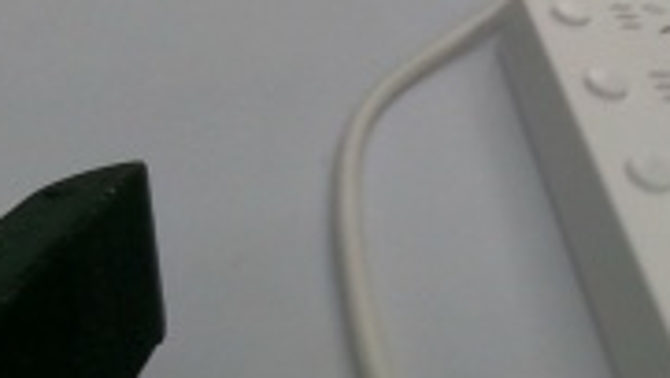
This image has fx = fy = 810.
Give me the depth of pixel (631,83).
a. 10.1 inches
b. 20.2 inches

a

What's the camera's distance to pixel (57,216)?
a. 3.4 inches
b. 2.1 inches

a

Pixel (634,161) is how far from pixel (57,216)?
a. 1.9 inches
b. 7.2 inches
c. 3.7 inches
d. 1.0 inches

b

Work out how far pixel (453,1) is from the camera's viewpoint.
a. 7.8 inches
b. 23.0 inches
c. 39.5 inches
d. 13.4 inches

d

Determine the distance from pixel (453,1) to pixel (631,83).
a. 4.1 inches
b. 8.7 inches

a

